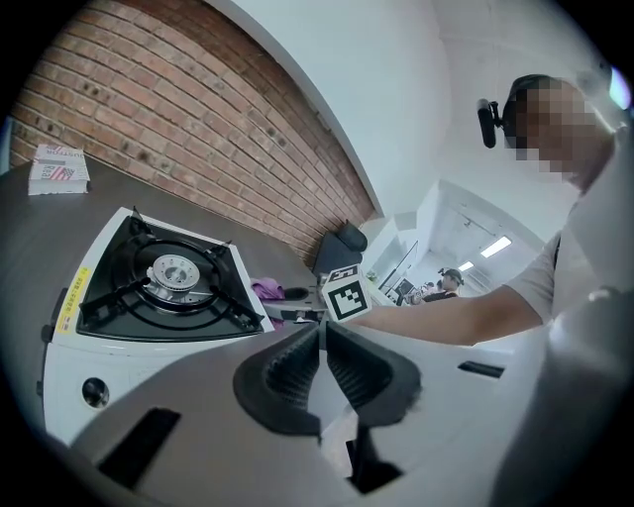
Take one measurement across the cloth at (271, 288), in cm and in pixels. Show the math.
Real size ~ 5.2 cm
Endpoints: (254, 290), (283, 288)
Size in the image = sqrt((283 - 254)**2 + (290 - 288)**2) = 29 px
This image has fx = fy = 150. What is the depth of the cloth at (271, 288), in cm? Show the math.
Distance from the camera = focal length * real size / size in the image = 150 * 5.2 / 29 = 26.9 cm
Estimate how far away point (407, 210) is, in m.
1.230
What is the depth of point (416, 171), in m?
1.205
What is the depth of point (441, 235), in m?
3.594
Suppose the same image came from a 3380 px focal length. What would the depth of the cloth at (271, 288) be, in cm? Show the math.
Distance from the camera = focal length * real size / size in the image = 3380 * 5.2 / 29 = 606.1 cm
